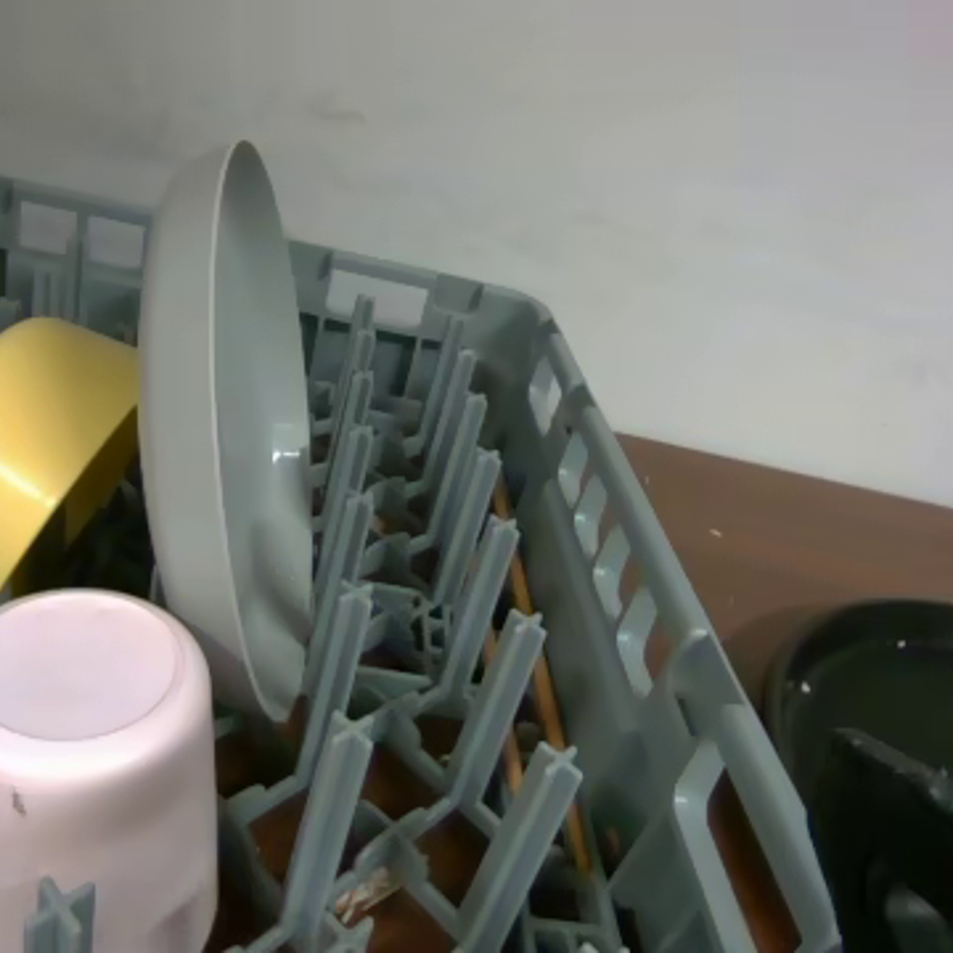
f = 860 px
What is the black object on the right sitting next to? It is next to the dish rack.
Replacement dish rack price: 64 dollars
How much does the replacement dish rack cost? 64 dollars
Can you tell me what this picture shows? It shows a grey-green plastic dish rack holding a few pieces of dishware, set on a brown surface against a pale wall.
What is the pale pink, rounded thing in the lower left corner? An upside-down cup
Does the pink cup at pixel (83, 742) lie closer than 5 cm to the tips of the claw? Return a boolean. False
